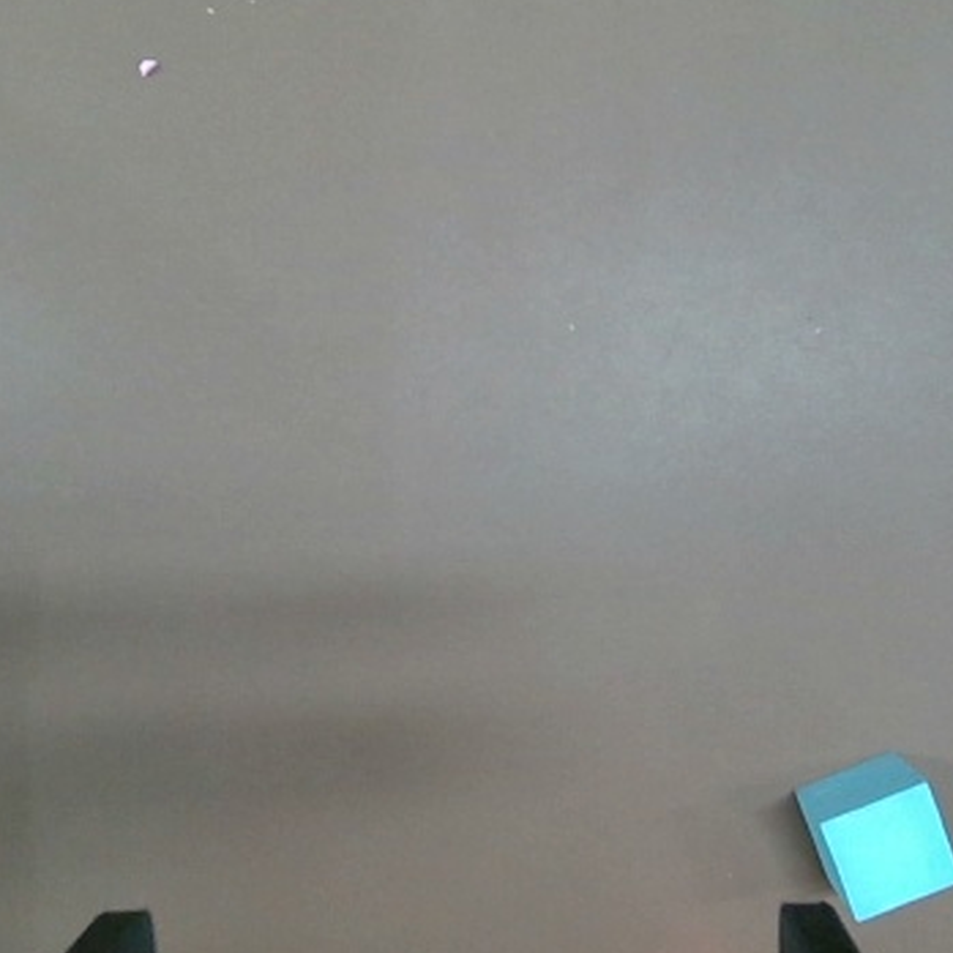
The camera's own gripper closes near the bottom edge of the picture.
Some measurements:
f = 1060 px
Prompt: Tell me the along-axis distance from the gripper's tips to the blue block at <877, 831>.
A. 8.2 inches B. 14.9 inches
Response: B. 14.9 inches

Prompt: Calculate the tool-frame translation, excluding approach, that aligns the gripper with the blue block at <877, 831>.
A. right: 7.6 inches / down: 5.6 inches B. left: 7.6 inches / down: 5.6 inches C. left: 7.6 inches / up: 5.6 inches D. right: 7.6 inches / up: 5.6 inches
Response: A. right: 7.6 inches / down: 5.6 inches

